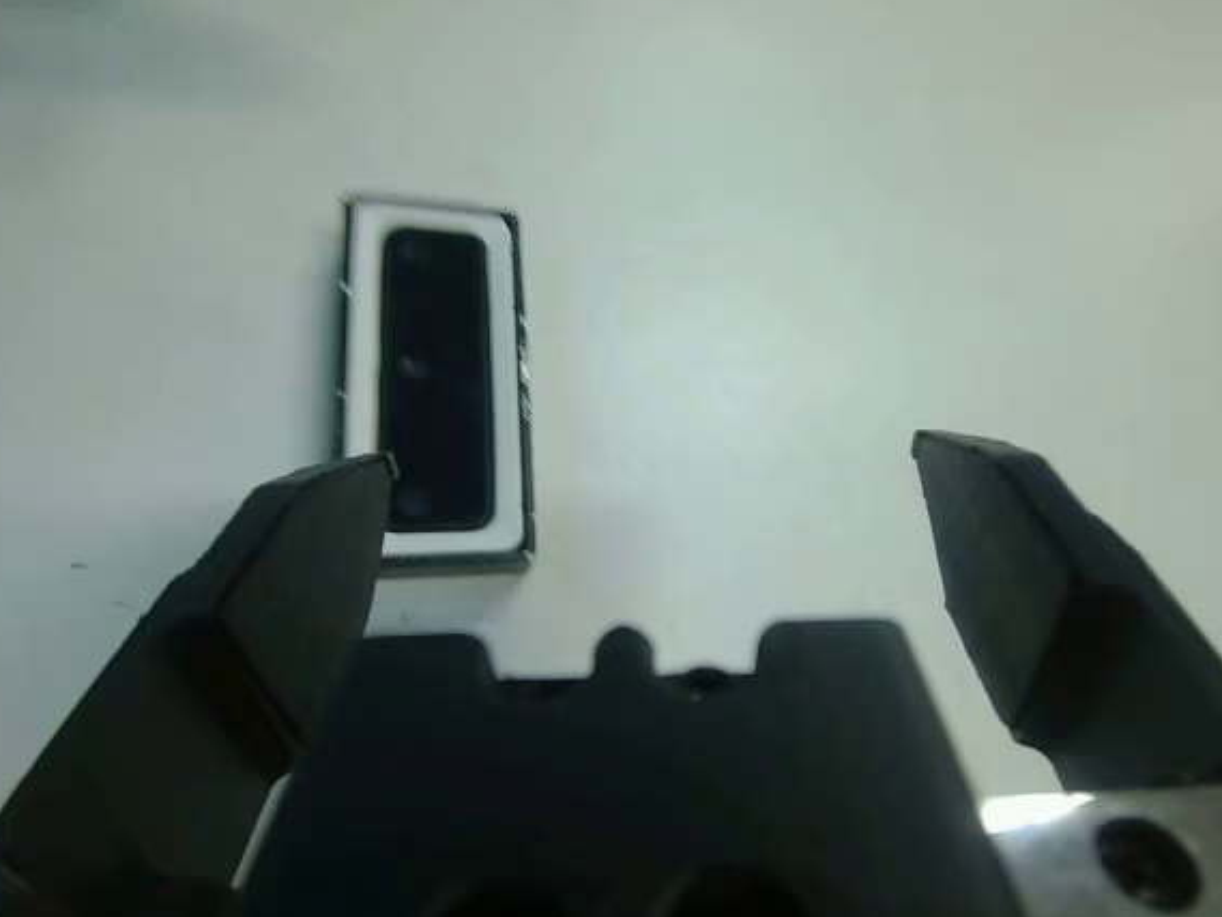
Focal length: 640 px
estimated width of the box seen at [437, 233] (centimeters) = 5
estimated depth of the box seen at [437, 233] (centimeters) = 19
